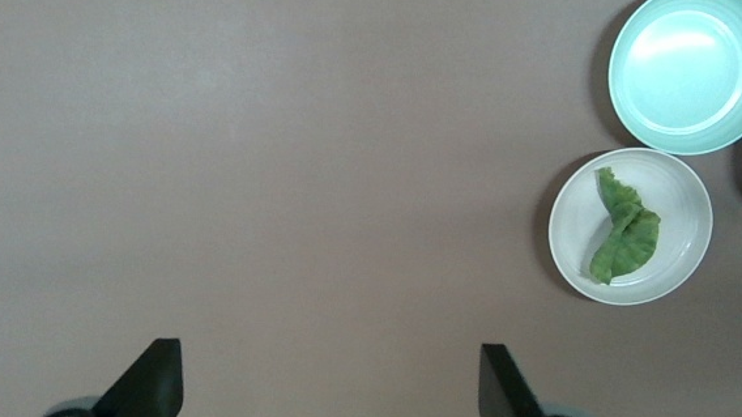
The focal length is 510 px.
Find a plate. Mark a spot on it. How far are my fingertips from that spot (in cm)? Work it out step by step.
Where the fingertips would meet: at (331, 368), depth: about 16.4 cm
Plate: at (670, 190), depth: about 61.8 cm
Forward = object depth - fingertip depth = 61.8 - 16.4 = 45.4 cm
Right of the fingertips: about 38.8 cm
Down from the fingertips: about -4.6 cm
Straight-line distance = sqrt(forward^2 + right^2 + down^2) = sqrt(45.4^2 + 38.8^2 + (-4.6)^2) = 59.9 cm
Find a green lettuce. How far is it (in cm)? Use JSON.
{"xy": [627, 249], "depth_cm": 62.8}
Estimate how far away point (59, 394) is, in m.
0.693
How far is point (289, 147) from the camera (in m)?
0.631
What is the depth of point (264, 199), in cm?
64.3
